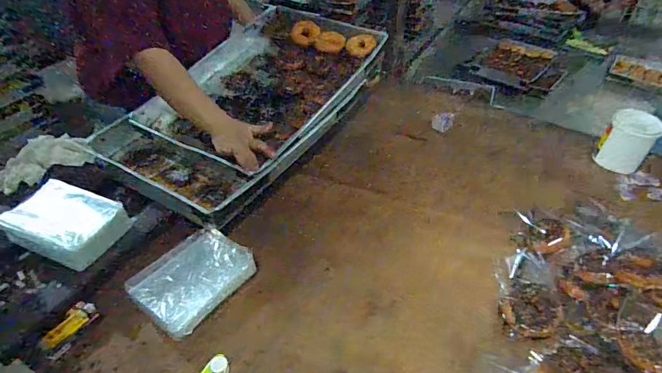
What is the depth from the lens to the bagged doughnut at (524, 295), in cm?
78.4
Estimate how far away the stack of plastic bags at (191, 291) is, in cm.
76.0
